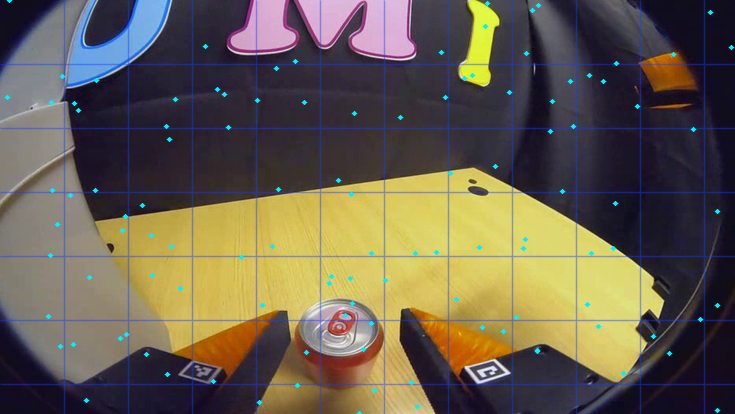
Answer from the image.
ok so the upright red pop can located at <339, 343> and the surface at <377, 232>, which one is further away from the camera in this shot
Farther: the surface at <377, 232>

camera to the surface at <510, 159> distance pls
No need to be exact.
791 mm or so.

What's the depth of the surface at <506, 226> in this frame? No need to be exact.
Around 497 mm.

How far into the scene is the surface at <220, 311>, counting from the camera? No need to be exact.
The surface at <220, 311> sits about 266 mm away.

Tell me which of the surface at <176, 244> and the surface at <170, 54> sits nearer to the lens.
The surface at <170, 54>, I think.

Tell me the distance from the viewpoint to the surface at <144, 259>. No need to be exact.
Roughly 303 mm.

